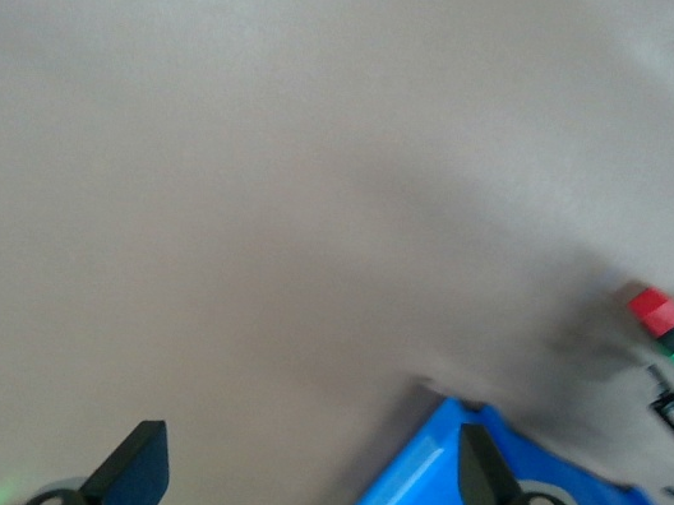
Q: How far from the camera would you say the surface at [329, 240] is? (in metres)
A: About 0.511 metres
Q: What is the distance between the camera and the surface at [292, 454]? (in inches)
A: About 23.5 inches
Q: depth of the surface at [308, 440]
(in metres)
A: About 0.590 metres
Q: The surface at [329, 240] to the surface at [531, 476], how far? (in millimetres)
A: About 323 millimetres
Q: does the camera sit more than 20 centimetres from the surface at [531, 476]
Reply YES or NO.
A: YES
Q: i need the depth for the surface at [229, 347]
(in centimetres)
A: About 54.6 centimetres
